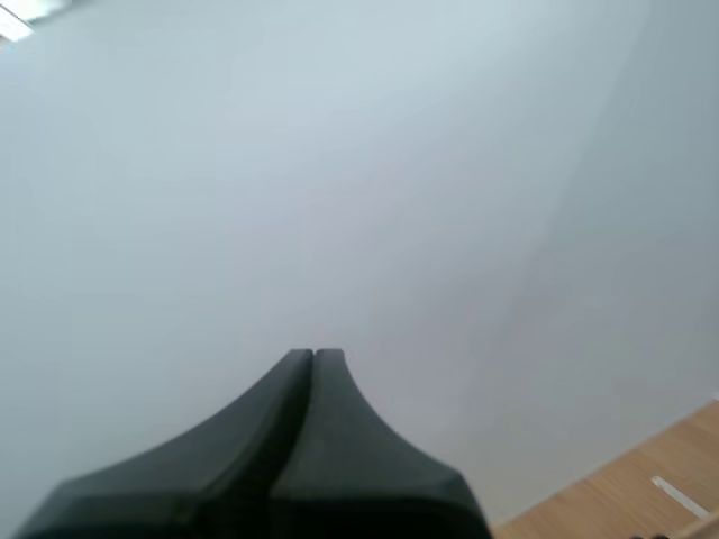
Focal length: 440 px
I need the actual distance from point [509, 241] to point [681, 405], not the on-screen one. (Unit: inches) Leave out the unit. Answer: 13.9
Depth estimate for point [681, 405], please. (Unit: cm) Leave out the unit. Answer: 61.1
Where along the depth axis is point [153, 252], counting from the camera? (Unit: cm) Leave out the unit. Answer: 51.8
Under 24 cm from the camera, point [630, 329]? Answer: no
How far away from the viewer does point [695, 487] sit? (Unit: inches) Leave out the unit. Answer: 20.1
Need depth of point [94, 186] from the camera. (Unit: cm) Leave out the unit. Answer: 50.7
